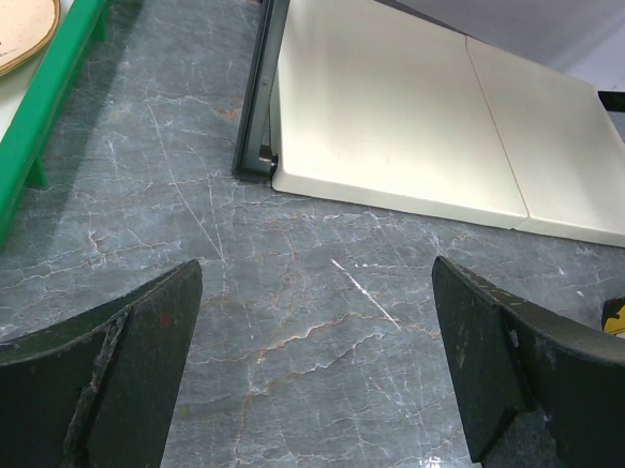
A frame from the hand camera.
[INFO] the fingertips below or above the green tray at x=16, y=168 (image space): below
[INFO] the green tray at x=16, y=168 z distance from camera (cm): 18
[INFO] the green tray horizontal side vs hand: left
